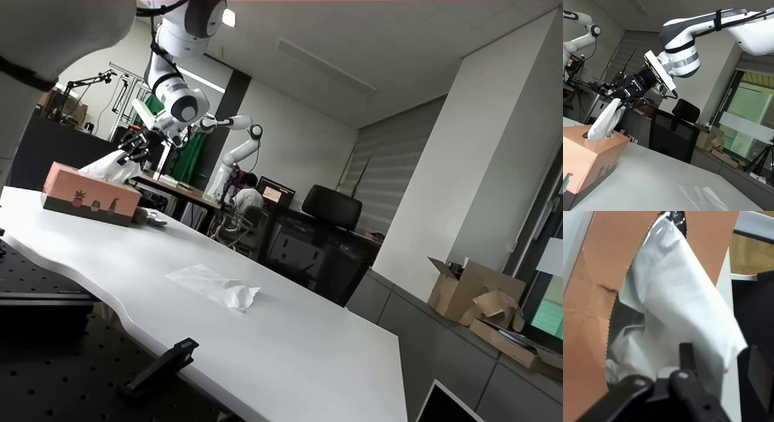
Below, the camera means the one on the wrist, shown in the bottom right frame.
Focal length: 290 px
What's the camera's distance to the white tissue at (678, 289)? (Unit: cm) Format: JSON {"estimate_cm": 19.1}
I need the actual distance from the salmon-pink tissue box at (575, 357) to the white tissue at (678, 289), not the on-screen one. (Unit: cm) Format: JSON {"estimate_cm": 8.7}
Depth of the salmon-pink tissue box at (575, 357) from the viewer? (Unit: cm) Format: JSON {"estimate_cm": 20.5}
